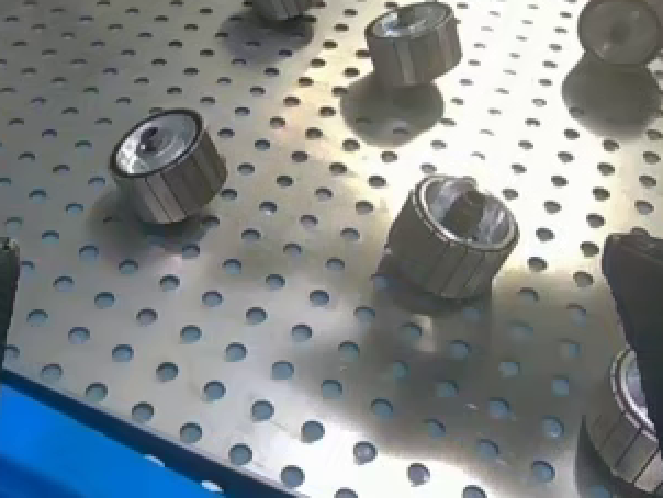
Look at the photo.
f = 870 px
Going by depth from the camera, is the surface at column 363, row 3 the nearer one relative to the surface at column 499, row 393?
No

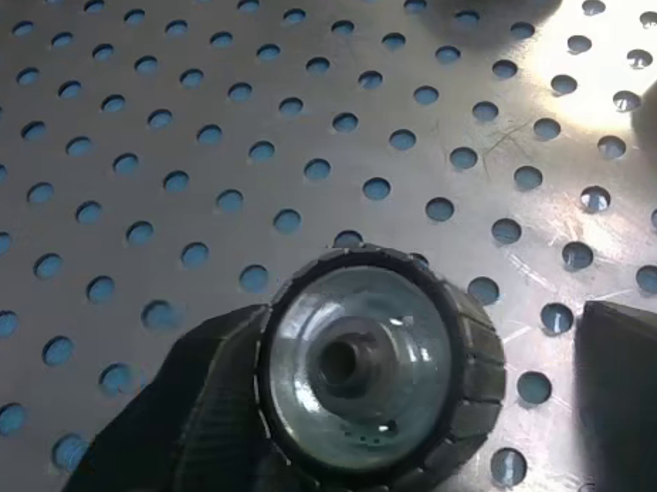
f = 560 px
Going by depth from the camera, is the surface at column 202, row 92 the nearer one relative to the surface at column 165, row 278?
No

